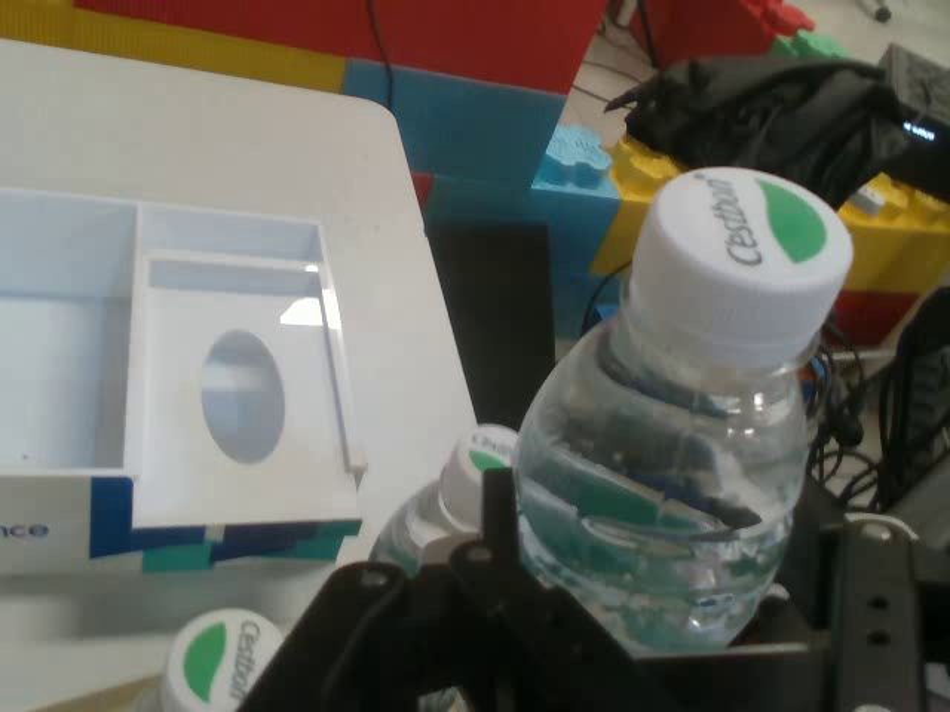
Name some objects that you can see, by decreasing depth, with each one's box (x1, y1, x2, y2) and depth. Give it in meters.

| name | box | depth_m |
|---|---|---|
| colorful toy building block | [631, 0, 815, 68] | 2.602 |
| colorful toy building block | [770, 30, 849, 58] | 2.140 |
| black fabric bag | [607, 56, 908, 208] | 1.393 |
| colorful toy building block | [425, 177, 620, 274] | 1.376 |
| colorful toy building block | [536, 126, 612, 188] | 1.344 |
| black electronic device | [428, 224, 555, 430] | 1.291 |
| colorful toy building block | [411, 172, 433, 211] | 1.259 |
| colorful toy building block | [344, 59, 566, 188] | 1.198 |
| colorful toy building block | [0, 0, 346, 92] | 0.985 |
| white tissue box | [0, 190, 367, 573] | 0.440 |

